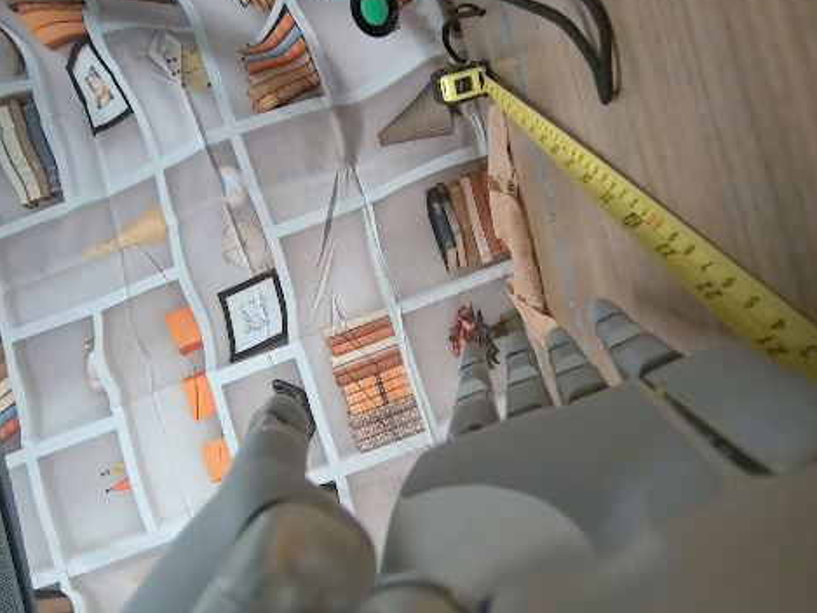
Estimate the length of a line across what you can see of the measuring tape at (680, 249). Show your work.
True size ≈ 1.5 cm
Edge pixels: (727, 324), (759, 281)
Apparent size = √((759 - 727)² + (324 - 281)²) = 54 px
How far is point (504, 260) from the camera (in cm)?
59.9
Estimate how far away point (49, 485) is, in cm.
60.7
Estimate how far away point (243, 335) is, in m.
0.60
